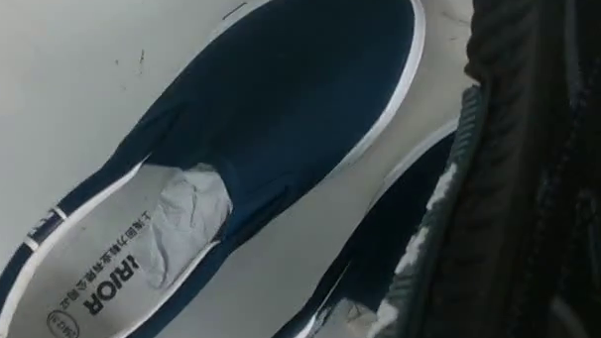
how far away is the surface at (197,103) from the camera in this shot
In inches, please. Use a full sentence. The estimated depth of the surface at (197,103) from the camera is 15.6 in.
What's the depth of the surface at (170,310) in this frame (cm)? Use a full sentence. The depth of the surface at (170,310) is 37.8 cm.
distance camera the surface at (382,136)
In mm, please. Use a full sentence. From where the picture was taken, the surface at (382,136) is about 461 mm away.
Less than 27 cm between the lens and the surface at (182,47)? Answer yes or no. No
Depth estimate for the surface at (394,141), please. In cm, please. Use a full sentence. From the lens, the surface at (394,141) is about 46.2 cm away.
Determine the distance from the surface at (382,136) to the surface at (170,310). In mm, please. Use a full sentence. In the real scene, the surface at (382,136) and the surface at (170,310) are separated by 149 mm, point to point.
